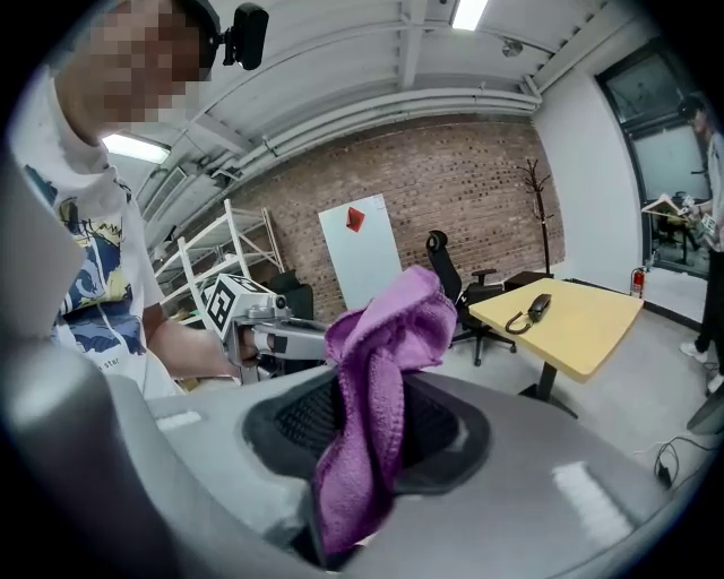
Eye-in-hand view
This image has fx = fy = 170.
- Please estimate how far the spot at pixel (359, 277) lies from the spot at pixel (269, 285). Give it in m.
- 0.756 m or so.
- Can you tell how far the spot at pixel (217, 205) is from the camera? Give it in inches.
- That's 70.9 in.
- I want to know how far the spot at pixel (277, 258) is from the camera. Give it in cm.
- I'd say 181.6 cm.
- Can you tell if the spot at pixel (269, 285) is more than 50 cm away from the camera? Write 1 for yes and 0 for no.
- 1
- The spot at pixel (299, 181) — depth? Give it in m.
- It's 1.689 m away.
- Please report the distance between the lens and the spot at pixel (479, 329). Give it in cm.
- Roughly 133.2 cm from the viewpoint.
